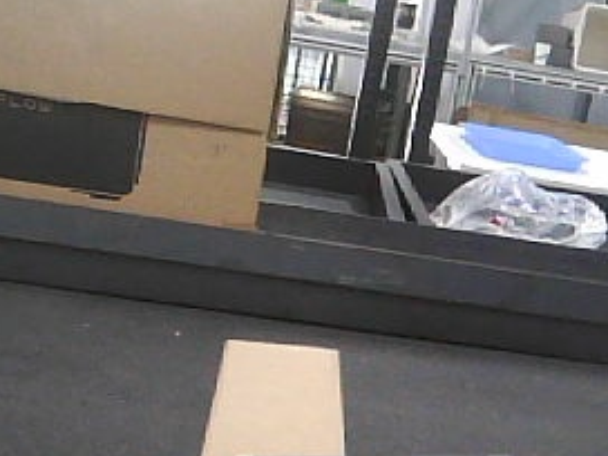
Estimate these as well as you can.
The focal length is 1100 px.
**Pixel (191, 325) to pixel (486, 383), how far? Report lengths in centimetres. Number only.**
25.5

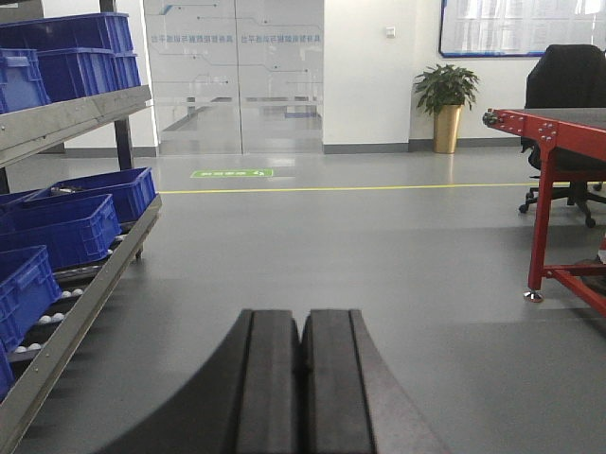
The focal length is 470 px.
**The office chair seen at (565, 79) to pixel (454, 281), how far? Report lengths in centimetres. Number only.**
188.8

